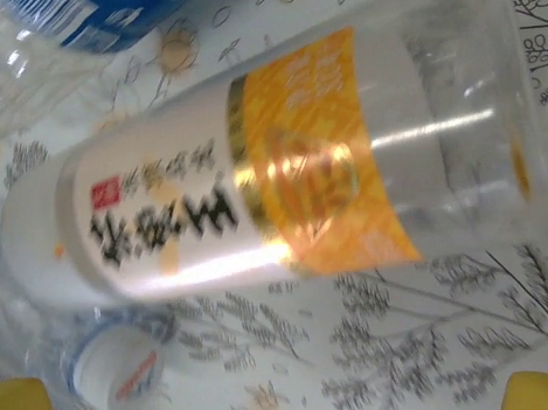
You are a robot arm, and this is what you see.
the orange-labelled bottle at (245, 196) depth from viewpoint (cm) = 9
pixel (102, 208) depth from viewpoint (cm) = 12
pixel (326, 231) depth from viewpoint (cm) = 9
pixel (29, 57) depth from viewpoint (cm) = 14
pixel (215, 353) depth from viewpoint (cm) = 18
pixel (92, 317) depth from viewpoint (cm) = 17
